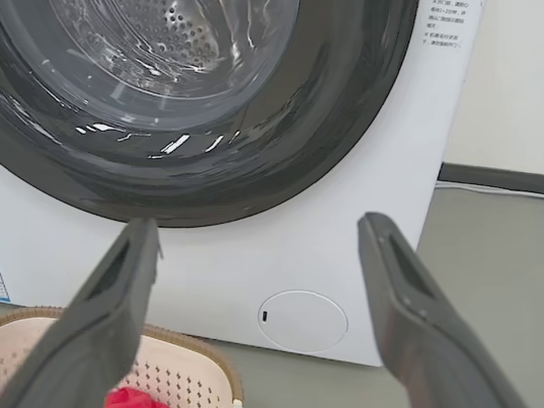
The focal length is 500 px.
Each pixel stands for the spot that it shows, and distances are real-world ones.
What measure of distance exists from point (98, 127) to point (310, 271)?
286 mm

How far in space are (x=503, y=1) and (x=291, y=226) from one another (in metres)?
0.565

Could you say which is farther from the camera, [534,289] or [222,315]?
[534,289]

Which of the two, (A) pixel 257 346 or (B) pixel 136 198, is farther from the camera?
(A) pixel 257 346

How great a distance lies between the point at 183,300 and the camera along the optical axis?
641 mm

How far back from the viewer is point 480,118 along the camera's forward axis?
0.933 meters

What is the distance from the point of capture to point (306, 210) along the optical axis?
53.7 centimetres

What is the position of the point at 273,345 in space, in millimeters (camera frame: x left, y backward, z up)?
(0, -669, -183)

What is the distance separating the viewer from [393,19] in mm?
395

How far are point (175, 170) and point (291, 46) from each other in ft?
0.581

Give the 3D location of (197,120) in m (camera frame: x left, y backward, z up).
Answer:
(0.077, -0.498, 0.084)

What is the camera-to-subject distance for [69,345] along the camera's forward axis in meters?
0.074

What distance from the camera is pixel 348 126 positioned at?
0.453m

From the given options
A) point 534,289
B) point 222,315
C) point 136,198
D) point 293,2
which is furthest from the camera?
point 534,289

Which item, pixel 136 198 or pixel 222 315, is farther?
pixel 222 315

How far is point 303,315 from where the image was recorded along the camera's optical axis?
0.630 metres

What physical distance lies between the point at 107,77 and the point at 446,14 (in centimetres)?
33.3

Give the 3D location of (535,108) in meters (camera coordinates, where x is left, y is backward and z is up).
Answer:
(-0.478, -0.909, 0.173)

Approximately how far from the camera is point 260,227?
1.829ft

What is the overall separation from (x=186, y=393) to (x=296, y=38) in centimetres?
38.1

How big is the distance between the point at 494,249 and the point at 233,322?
0.529m

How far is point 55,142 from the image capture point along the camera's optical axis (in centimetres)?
50.6

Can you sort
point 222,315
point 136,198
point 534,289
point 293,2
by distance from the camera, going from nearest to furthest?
point 293,2 < point 136,198 < point 222,315 < point 534,289
